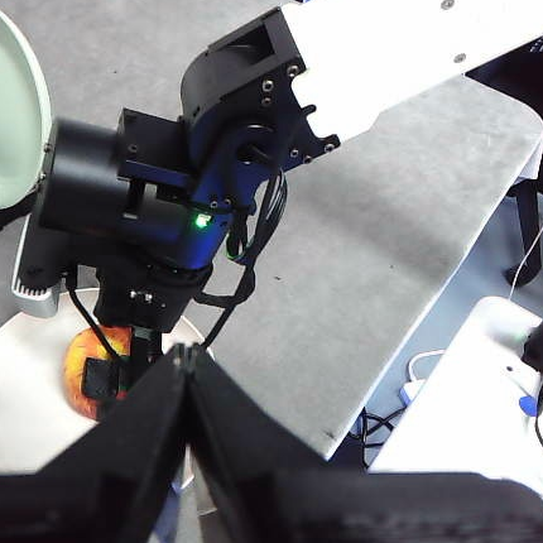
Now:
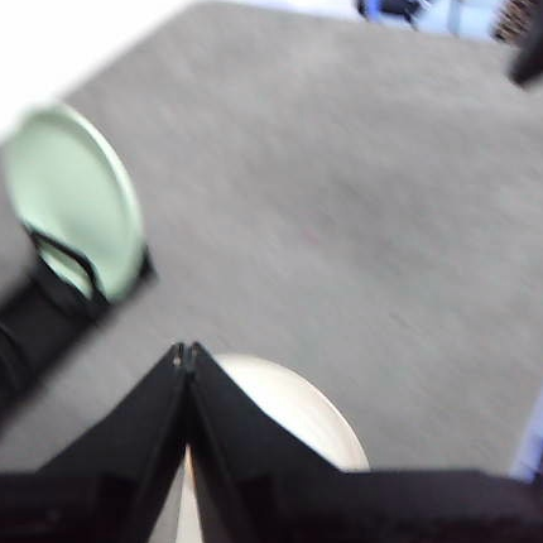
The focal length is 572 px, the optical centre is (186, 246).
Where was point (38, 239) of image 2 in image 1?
out of view
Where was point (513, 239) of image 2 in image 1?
[388, 228]
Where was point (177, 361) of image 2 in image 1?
on the gripper
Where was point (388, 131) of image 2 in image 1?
hidden
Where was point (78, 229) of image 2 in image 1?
out of view
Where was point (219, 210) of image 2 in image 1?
hidden
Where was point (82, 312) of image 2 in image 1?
out of view
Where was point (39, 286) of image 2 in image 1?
out of view
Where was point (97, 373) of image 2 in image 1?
out of view
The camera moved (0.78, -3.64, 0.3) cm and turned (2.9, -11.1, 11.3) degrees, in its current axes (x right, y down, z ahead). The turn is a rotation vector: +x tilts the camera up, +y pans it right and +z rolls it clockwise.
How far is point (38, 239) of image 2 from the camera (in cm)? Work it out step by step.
Same point in image 1: out of view, so can't triangulate
Estimated depth ≈ 61.5 cm
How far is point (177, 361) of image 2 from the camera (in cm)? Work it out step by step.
Same point in image 1: it moves with the camera, so can't triangulate
Estimated depth ≈ 11.9 cm
